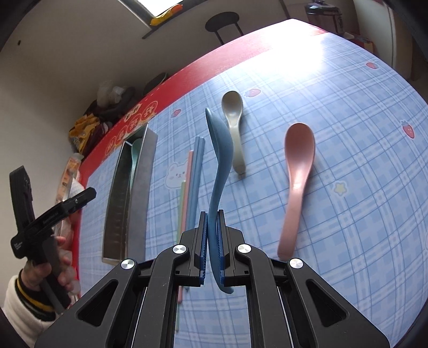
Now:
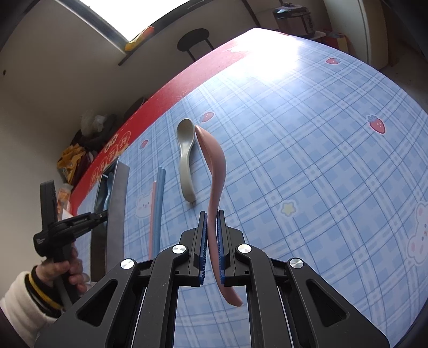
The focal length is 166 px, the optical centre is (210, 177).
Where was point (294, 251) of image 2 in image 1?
[344, 229]
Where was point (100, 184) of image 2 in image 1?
[122, 152]
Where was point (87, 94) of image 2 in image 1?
[107, 65]
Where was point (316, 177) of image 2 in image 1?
[362, 164]
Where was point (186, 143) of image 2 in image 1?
[233, 114]
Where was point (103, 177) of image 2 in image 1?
[126, 144]
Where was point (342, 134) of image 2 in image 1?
[382, 131]
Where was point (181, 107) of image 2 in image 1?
[221, 81]
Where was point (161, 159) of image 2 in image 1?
[200, 129]
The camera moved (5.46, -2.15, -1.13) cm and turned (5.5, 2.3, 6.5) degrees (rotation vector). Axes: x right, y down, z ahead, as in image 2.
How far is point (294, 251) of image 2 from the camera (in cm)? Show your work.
Same point in image 1: (344, 229)
Lens distortion: too large to triangulate
Depth by eye ≈ 12.9 cm
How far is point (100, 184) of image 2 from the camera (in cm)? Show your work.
Same point in image 1: (122, 152)
Lens distortion: too large to triangulate
Depth by eye ≈ 35.1 cm
